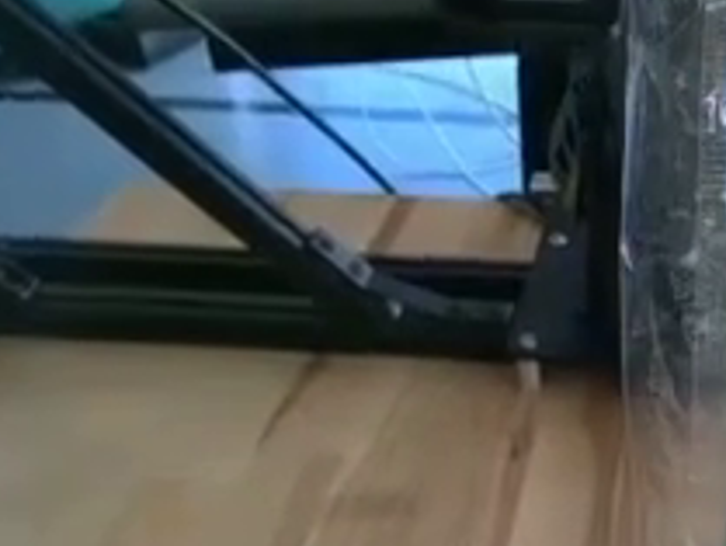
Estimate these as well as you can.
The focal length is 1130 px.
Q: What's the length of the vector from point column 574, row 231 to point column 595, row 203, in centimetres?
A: 9.2
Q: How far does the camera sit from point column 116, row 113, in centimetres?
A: 58.9
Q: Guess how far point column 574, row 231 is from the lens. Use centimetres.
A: 64.4
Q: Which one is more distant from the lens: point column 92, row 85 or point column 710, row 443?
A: point column 92, row 85
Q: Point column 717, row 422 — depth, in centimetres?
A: 10.0
